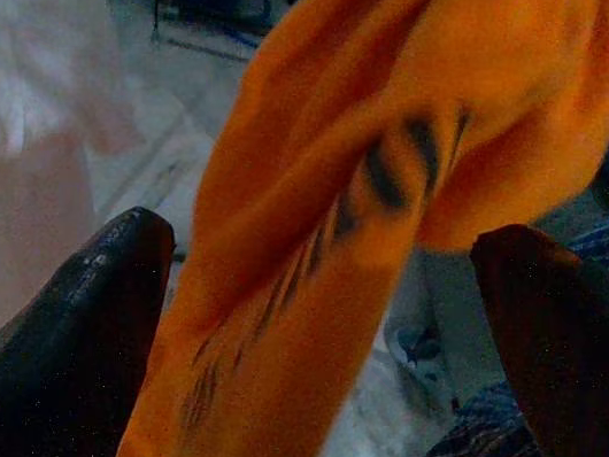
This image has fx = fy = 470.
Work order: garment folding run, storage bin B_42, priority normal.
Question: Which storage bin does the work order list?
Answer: B_42

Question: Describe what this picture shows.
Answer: A blurry wrist-camera view of an orange cloth with black markings hanging between two dark gripper fingers, with a cluttered pale floor behind.

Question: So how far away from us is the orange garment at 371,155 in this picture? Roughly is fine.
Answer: approximately 3 in

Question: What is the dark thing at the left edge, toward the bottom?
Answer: a gripper finger

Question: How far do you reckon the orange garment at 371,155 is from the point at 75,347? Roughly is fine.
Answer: approximately 2 in

